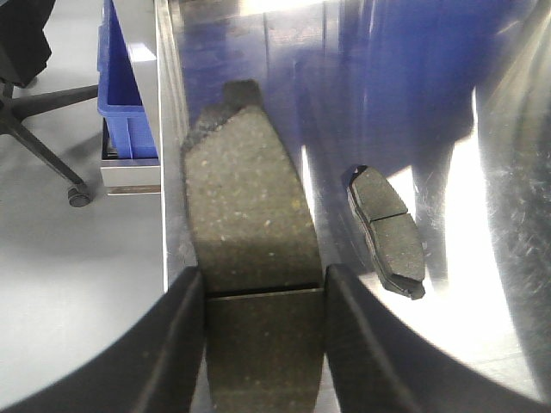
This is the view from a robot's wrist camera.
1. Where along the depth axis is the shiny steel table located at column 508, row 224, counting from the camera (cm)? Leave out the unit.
33.8
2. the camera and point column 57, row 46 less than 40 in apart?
nope
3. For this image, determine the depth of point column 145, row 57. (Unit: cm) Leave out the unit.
56.2
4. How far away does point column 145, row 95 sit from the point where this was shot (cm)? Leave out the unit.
62.3
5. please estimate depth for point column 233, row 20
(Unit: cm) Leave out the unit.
46.3
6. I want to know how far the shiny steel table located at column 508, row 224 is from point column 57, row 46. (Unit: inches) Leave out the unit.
66.0
